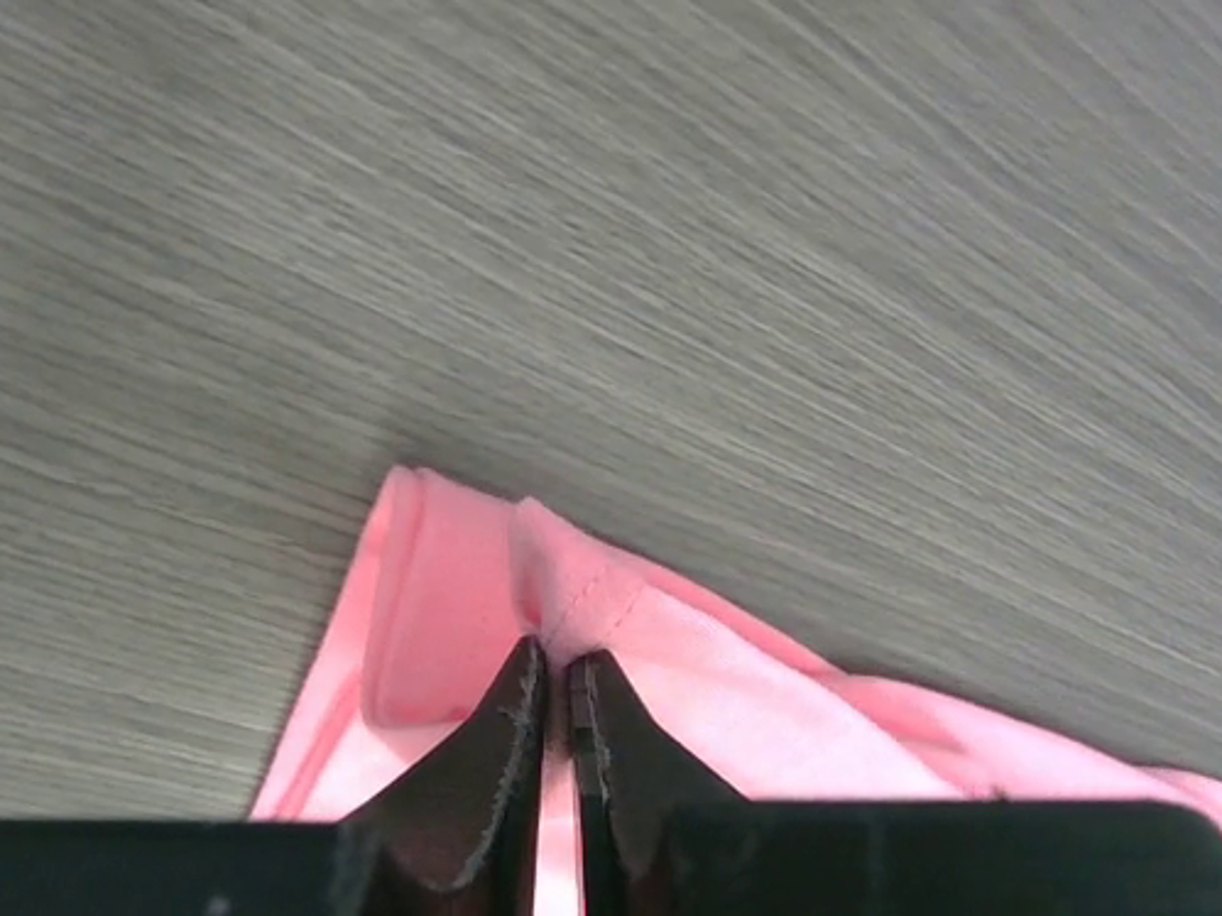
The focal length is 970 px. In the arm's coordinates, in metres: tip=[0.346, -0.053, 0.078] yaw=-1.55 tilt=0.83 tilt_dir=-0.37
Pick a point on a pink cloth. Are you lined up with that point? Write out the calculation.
Pink cloth: pixel (461, 571)
Going straight down, the gripper lands at: (466, 608)
Error right in the image ~ -0.001 m
Error up in the image ~ 0.007 m
Image right, in the arm's axes = (cos(yaw), sin(yaw)) = (cos(-1.55), sin(-1.55)) = (0.021, -1.000)
Image up, in the arm's axes = (-sin(yaw), cos(yaw)) = (1.000, 0.021)
Move = error right * image right + error up * image up = -0.001 * (0.021, -1.000) + 0.007 * (1.000, 0.021) = (0.007, 0.001) m
New position = tip + move = (0.346, -0.053) + (0.007, 0.001) = (0.353, -0.052) m
Distance to move = sqrt(0.007**2 + 0.001**2) = 0.007 m
Lined up (within 0.02 m)? 0.007 < 0.02, so yes
